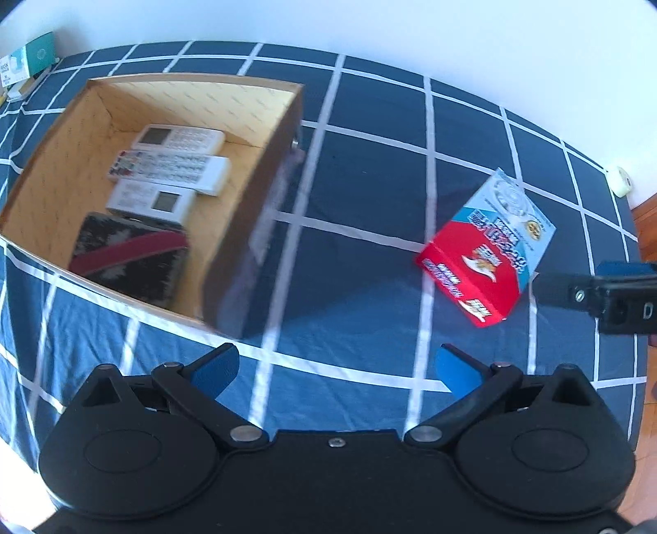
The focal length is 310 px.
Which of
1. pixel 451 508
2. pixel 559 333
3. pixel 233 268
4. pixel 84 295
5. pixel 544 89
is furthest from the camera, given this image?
pixel 544 89

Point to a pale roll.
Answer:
[620,181]

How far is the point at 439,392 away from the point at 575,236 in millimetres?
341

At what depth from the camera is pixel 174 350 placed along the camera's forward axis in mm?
272

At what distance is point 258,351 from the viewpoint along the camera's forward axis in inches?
11.10

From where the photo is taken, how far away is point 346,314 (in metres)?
0.301

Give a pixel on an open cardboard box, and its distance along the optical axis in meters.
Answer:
(263, 185), 0.246 meters

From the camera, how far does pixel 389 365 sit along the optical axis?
0.290 m

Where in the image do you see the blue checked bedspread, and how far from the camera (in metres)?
(361,197), 0.343 metres

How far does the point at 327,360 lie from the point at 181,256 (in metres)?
0.175

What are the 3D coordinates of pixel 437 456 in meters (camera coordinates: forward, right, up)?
(0.052, 0.022, -0.038)

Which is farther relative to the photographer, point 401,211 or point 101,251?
point 401,211

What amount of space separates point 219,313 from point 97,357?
19.3cm

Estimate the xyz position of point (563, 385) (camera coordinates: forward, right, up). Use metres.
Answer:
(0.070, 0.073, -0.035)

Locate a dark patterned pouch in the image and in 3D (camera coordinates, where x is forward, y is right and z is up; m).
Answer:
(127, 259), at (0.255, -0.205, 0.014)

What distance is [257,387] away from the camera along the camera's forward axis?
27.1 centimetres

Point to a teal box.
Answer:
(35, 56)

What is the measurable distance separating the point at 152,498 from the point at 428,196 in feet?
1.233

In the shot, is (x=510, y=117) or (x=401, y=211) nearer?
(x=401, y=211)

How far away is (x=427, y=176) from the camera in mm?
362

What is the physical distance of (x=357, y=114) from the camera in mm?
384

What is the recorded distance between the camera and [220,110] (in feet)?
0.964
